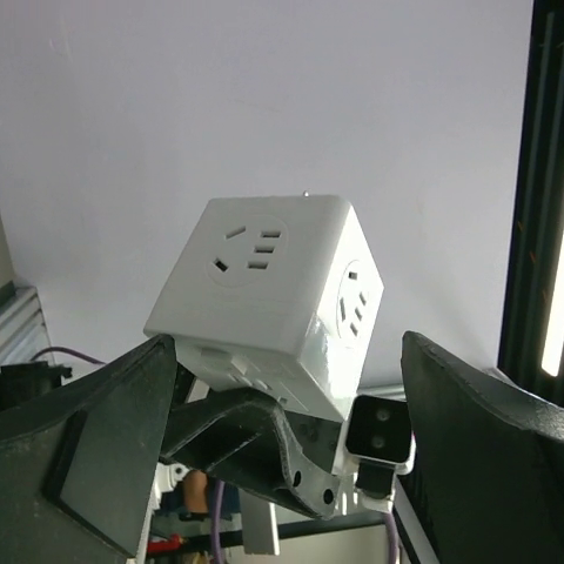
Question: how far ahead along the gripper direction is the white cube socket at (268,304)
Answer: Approximately 0.2 inches

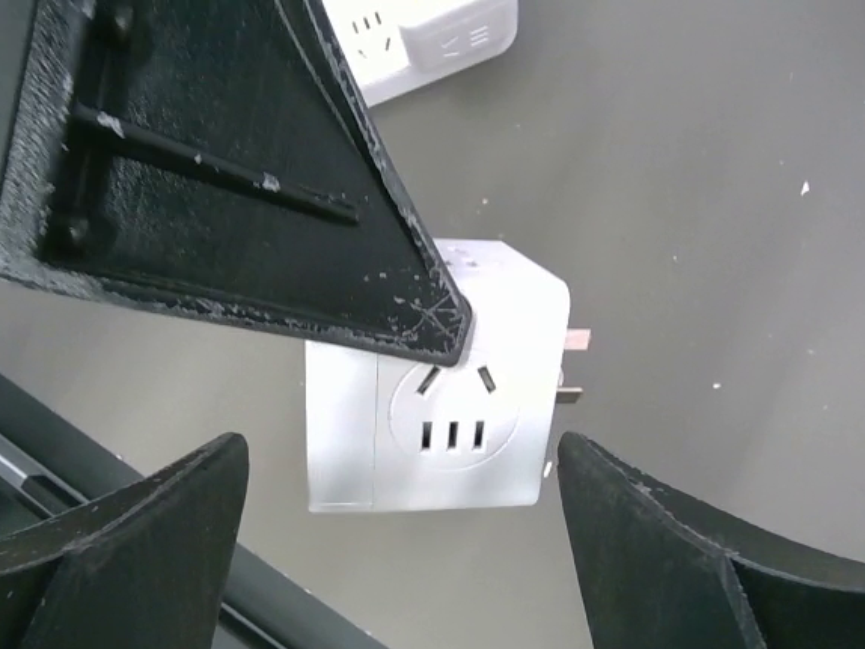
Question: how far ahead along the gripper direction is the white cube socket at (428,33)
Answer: Approximately 7.8 inches

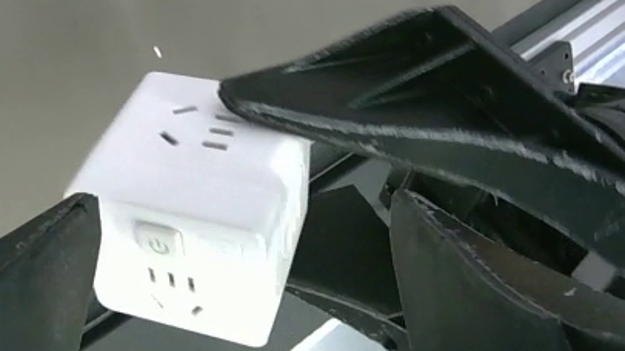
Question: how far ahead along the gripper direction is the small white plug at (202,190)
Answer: Approximately 0.4 inches

